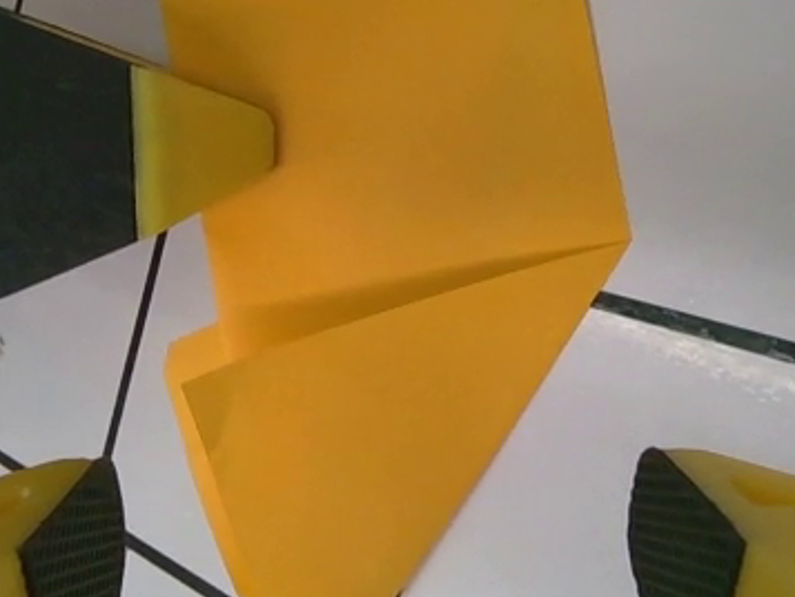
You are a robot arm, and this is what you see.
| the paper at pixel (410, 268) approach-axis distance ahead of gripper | 10.3 cm |
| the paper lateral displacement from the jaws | 1.0 cm to the right |
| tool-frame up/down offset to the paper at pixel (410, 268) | 3.6 cm down |
